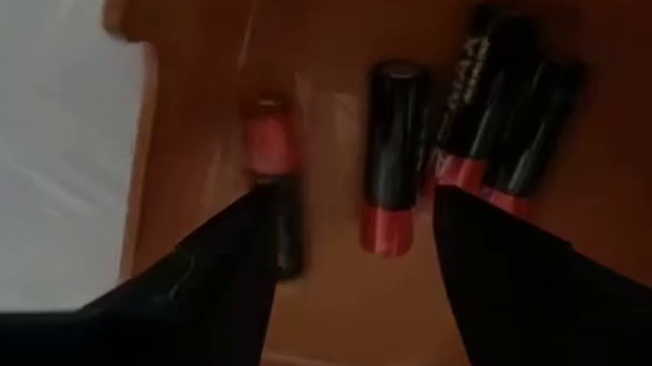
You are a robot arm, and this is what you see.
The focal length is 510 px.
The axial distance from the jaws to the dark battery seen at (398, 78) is 0.8in.
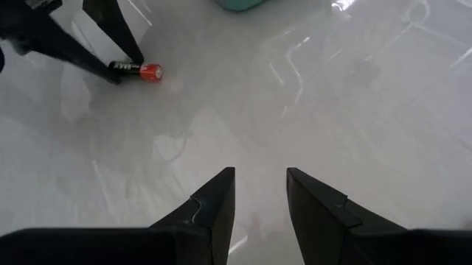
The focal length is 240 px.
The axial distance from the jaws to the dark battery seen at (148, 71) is 4.8in.
